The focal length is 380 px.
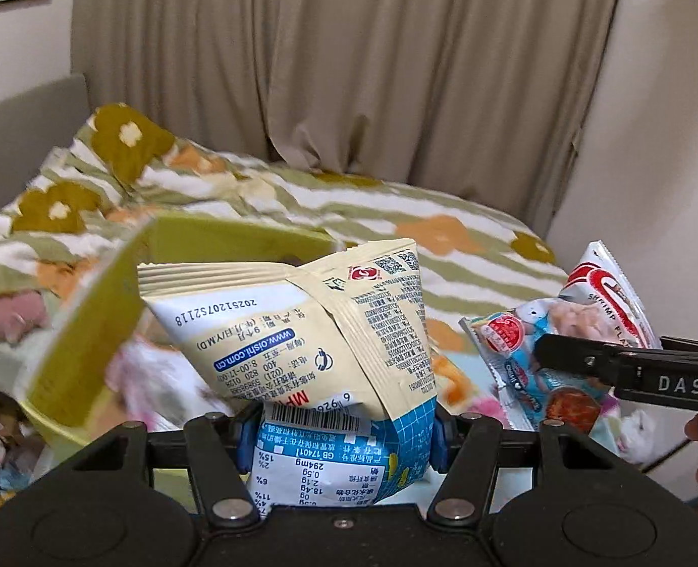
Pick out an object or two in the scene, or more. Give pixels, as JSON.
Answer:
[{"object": "shrimp bag", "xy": [597, 303]}]

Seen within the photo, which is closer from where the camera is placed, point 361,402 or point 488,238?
point 361,402

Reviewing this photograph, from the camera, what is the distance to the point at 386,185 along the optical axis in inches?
53.20

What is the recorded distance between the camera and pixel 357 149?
1.392 meters

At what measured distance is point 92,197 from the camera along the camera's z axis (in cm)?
89.8

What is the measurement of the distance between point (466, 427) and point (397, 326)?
39 mm

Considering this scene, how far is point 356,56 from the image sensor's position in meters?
1.163

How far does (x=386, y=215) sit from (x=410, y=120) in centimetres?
46.1

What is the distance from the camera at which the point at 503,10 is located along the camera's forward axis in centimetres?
102.6

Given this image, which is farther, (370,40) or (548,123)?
(548,123)

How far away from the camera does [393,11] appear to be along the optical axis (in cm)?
105.0

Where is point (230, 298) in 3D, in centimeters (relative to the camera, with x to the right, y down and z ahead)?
(-3.5, 0.4, 10.7)

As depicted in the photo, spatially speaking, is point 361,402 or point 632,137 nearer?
point 361,402

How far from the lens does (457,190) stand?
1.513 meters

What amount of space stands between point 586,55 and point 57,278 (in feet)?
6.115

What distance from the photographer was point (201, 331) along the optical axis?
0.340 feet

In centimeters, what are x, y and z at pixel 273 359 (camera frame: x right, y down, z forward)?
(-2.2, 2.2, 10.6)

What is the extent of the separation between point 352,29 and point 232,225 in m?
1.069
